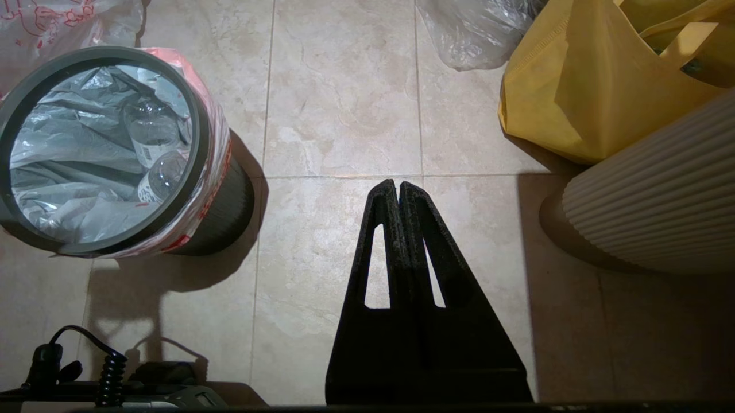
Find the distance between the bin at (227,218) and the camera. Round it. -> 24 inches
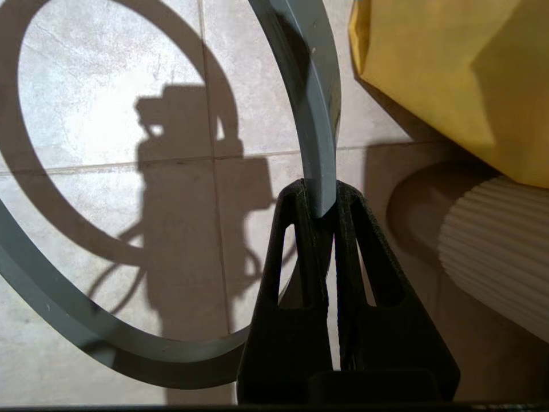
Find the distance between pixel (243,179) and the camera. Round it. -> 16 inches
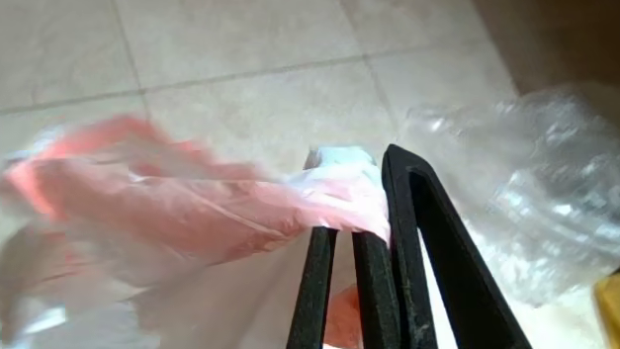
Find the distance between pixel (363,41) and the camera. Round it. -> 35 inches
